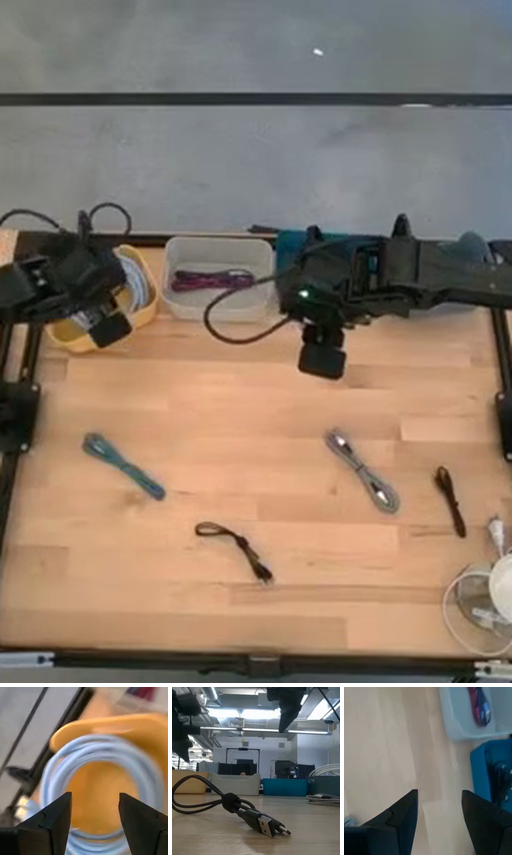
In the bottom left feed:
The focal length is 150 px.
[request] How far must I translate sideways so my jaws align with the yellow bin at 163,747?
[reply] 80 mm right.
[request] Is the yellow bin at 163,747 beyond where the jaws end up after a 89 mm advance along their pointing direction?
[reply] No.
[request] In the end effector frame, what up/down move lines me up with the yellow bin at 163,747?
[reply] 25 mm up.
